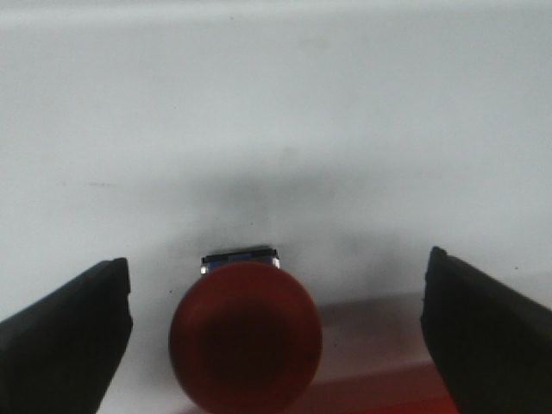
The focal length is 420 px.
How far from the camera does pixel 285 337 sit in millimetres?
113

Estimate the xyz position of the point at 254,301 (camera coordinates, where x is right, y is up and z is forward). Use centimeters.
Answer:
(-0.6, -3.0, 11.3)

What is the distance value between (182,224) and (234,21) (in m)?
0.10

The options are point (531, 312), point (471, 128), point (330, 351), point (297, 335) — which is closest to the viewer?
point (531, 312)

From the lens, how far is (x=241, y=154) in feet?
0.62

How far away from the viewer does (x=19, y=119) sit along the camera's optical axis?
0.18m

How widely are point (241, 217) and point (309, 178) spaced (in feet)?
0.12

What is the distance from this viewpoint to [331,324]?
18.4cm

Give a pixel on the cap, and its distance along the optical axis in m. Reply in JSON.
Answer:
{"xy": [246, 337], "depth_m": 0.112}

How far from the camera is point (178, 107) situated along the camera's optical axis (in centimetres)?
19.0

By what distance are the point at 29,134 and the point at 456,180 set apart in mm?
191

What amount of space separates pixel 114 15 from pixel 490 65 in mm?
179

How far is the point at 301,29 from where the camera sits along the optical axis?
0.657 ft

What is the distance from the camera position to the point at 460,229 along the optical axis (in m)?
0.20

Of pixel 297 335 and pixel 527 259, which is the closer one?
pixel 297 335

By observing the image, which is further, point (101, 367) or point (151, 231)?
point (151, 231)

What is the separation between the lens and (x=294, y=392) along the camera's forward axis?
0.366 feet

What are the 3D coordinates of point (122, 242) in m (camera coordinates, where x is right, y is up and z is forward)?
(-0.066, -0.023, 0.181)
